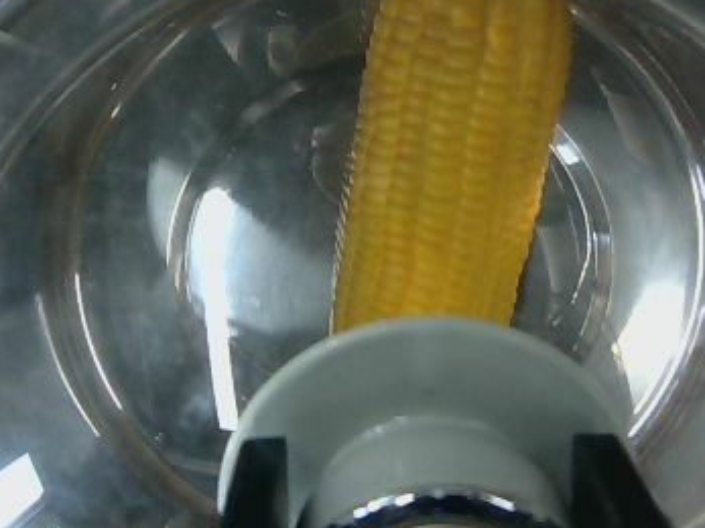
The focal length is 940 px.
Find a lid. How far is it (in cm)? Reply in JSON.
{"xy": [72, 206], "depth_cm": 24.4}
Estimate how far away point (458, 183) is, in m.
0.23
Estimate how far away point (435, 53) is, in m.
0.22
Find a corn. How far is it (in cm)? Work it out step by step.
Location: (468, 53)
Endpoints: (355, 137), (543, 168)
Size in the image = √((543 - 355)² + (168 - 137)²) = 191 px
True size ≈ 4.7 cm
Depth = focal length × true size / size in the image = 940 × 4.7 / 191 = 23.1 cm
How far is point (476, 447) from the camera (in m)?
0.15
